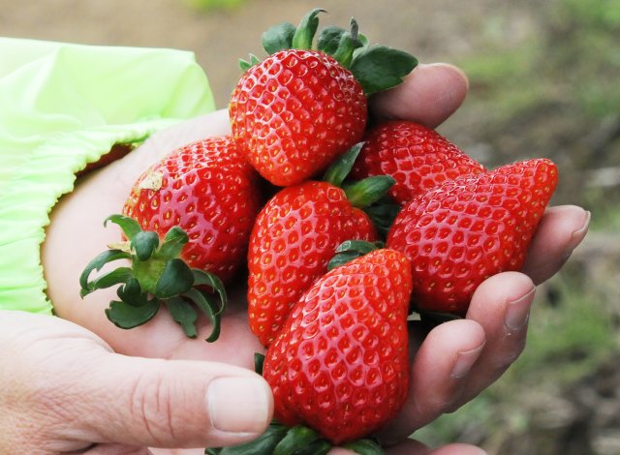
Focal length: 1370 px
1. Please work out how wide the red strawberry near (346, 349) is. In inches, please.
1.3
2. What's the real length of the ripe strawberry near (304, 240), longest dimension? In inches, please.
2.2
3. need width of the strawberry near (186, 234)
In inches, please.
1.4
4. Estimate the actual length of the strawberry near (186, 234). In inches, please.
2.3
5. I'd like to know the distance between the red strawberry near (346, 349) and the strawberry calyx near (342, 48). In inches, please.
4.1
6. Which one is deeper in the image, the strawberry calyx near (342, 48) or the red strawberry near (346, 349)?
strawberry calyx
